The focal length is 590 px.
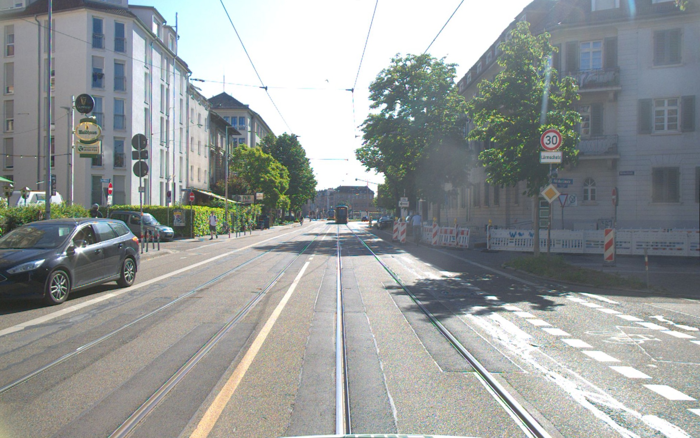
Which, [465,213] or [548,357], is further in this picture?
[465,213]

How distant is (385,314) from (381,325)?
0.87 meters

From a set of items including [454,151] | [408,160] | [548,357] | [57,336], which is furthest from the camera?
[408,160]

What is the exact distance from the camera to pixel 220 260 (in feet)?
66.7

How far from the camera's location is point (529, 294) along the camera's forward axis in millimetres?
11953

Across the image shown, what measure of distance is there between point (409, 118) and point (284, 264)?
2378cm

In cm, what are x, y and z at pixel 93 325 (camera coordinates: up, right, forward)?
(-152, -383, 858)

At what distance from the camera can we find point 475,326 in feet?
27.4

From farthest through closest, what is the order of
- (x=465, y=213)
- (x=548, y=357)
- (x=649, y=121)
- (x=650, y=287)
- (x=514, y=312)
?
1. (x=465, y=213)
2. (x=649, y=121)
3. (x=650, y=287)
4. (x=514, y=312)
5. (x=548, y=357)

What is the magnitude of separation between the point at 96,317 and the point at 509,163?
13.5 metres

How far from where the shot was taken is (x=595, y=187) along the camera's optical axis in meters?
31.3

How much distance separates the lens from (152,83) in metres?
48.3

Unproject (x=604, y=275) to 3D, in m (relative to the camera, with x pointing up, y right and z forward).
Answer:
(-1.48, 6.47, 15.31)

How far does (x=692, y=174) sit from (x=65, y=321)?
2924cm

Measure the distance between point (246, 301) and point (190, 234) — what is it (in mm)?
29798

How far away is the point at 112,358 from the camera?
254 inches

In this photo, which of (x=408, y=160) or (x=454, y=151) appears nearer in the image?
(x=454, y=151)

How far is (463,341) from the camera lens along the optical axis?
7.32m

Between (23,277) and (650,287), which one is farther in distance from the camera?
(650,287)

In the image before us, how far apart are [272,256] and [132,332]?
14228mm

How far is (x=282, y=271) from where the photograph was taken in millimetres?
16318

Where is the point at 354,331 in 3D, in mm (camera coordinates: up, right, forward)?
(-1499, -13, 7976)

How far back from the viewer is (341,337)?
7.83 m
